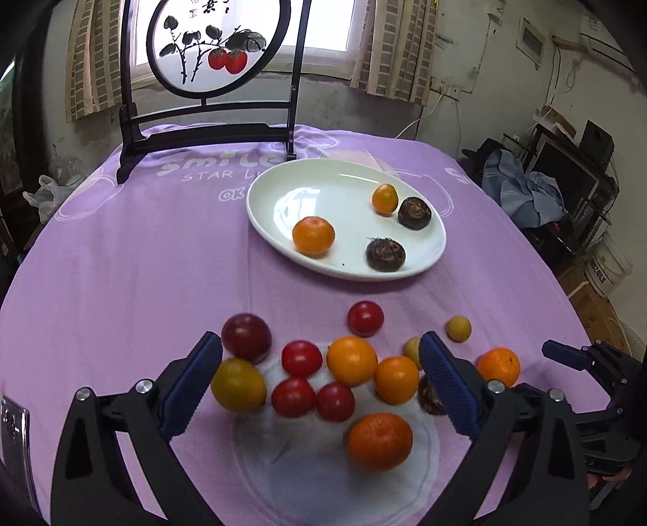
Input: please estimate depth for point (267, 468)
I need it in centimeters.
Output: Roughly 12.7 cm
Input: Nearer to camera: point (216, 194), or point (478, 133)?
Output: Point (216, 194)
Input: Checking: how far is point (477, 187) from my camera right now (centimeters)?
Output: Roughly 49.3 cm
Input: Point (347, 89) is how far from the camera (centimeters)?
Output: Roughly 87.6 cm
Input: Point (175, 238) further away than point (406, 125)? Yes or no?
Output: No
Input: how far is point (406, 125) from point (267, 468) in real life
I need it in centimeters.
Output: Roughly 128.5 cm
